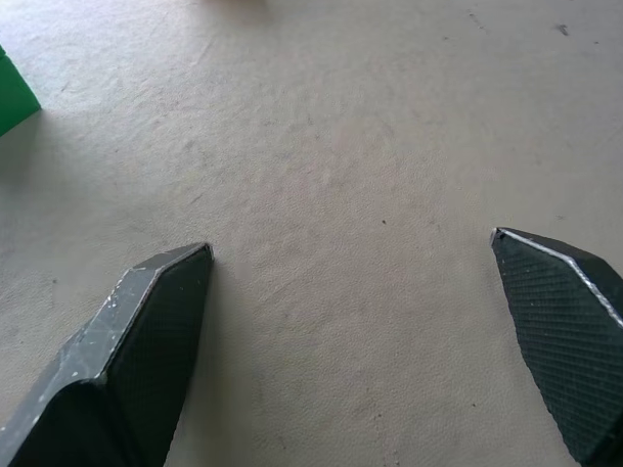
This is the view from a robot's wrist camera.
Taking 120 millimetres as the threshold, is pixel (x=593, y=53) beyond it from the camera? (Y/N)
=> Y.
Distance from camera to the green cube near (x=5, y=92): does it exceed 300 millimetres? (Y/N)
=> N.
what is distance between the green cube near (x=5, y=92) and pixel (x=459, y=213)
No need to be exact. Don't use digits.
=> One hundred forty-one millimetres.
